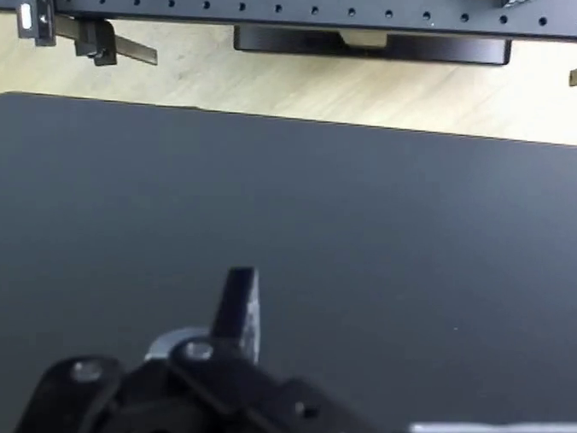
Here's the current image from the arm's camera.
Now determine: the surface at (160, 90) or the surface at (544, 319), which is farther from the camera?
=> surface at (160, 90)
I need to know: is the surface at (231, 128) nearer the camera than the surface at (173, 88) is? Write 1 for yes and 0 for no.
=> 1
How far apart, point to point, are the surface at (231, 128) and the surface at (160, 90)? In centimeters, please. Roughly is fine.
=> 84
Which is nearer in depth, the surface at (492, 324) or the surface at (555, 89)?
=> surface at (492, 324)
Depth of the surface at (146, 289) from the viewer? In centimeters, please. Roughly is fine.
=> 74
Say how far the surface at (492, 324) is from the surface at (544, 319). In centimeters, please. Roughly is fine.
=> 6
